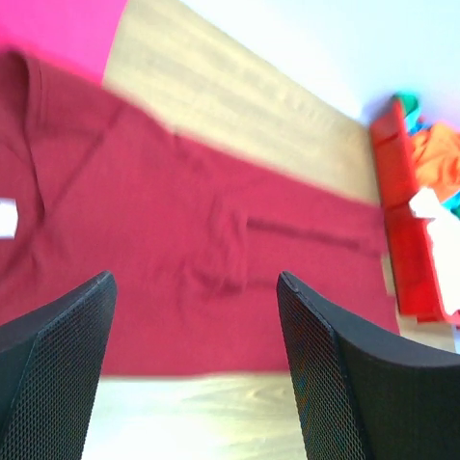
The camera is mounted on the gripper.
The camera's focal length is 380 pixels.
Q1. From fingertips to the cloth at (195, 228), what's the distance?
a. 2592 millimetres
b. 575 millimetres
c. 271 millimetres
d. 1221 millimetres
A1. c

